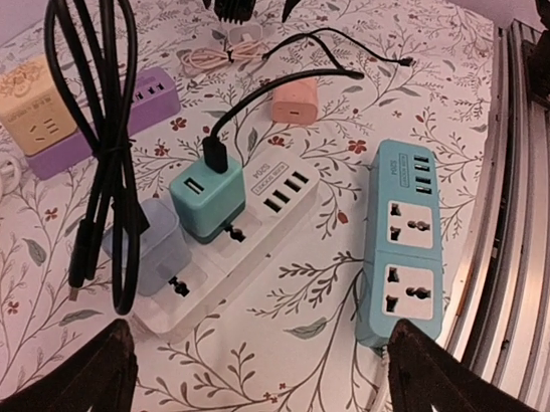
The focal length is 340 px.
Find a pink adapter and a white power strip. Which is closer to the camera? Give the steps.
Pink adapter: pixel (294, 103), depth ~ 30.1 cm
White power strip: pixel (243, 231), depth ~ 21.6 cm
Compare the depths: 21.6 < 30.1
Answer: white power strip
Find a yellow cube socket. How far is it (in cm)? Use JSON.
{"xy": [27, 116], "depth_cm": 22.5}
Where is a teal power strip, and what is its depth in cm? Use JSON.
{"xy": [404, 241], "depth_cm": 21.0}
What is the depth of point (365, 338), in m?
0.186
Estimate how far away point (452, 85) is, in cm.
36.9
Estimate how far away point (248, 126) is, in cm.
31.9
